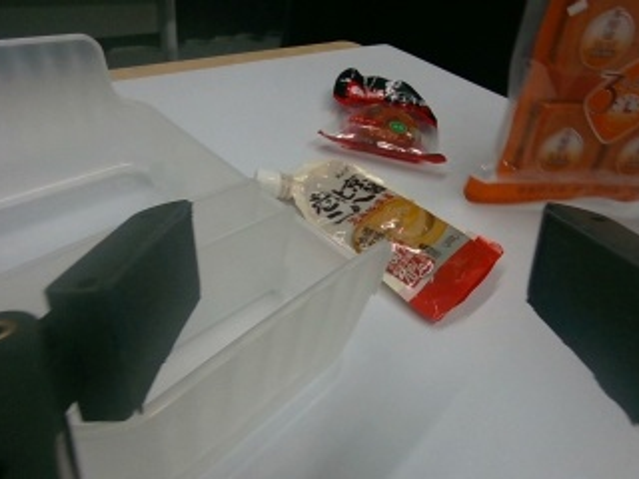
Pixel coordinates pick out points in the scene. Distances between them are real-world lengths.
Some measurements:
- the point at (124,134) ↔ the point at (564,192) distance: 35.4 cm.
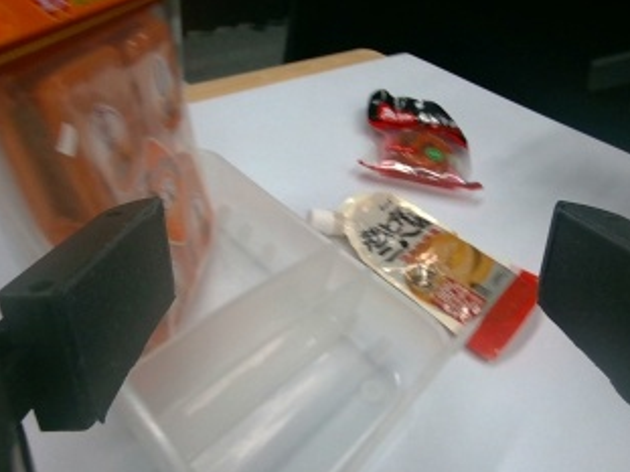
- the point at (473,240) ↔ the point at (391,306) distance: 16.0 cm.
